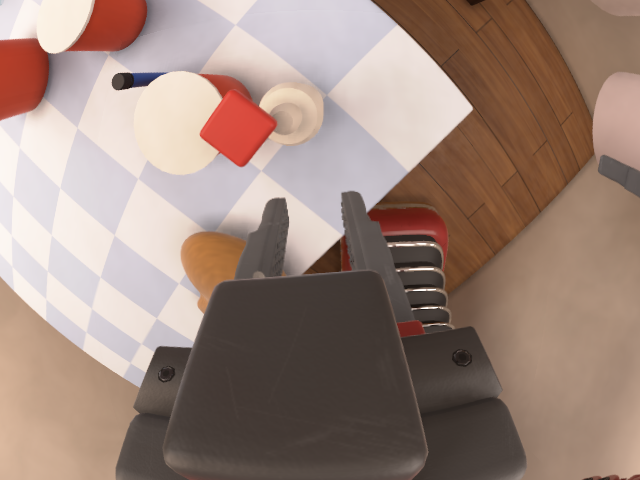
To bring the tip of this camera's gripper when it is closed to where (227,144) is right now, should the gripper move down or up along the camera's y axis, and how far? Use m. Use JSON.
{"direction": "up", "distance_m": 0.056}

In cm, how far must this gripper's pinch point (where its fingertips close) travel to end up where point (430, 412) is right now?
13.4

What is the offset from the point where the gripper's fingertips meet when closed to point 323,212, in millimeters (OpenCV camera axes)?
(9, -29, 337)

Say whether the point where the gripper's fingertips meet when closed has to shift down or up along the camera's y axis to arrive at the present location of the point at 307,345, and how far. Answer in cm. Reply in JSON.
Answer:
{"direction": "down", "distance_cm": 3.3}

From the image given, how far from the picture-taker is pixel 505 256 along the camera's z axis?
1.34 meters

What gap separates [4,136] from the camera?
1.288ft

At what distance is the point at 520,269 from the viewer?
1215 mm

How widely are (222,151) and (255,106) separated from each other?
0.145 ft

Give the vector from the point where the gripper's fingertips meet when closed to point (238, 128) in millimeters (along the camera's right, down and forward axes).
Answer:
(-59, -66, 39)

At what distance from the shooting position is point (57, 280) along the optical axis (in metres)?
0.61

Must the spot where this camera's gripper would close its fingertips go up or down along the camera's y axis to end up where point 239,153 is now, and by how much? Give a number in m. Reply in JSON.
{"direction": "up", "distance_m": 0.049}

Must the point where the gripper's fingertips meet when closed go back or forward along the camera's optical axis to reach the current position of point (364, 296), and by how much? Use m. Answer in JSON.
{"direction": "back", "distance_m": 0.123}

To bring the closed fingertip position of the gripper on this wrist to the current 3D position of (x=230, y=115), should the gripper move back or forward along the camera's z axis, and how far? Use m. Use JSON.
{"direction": "forward", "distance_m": 0.034}

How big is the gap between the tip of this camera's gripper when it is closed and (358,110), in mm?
314

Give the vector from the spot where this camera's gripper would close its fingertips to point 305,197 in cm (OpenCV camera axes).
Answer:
(-2.1, -5.3, 32.4)

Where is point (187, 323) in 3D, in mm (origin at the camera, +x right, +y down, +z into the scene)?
(-329, 207, 655)

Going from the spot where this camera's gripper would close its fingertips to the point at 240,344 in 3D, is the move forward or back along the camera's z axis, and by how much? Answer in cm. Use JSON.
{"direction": "back", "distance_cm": 12.9}

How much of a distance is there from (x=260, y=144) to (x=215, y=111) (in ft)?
0.15

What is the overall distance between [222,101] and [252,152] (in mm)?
47

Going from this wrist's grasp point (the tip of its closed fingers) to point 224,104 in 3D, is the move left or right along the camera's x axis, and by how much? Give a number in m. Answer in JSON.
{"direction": "left", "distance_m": 0.069}
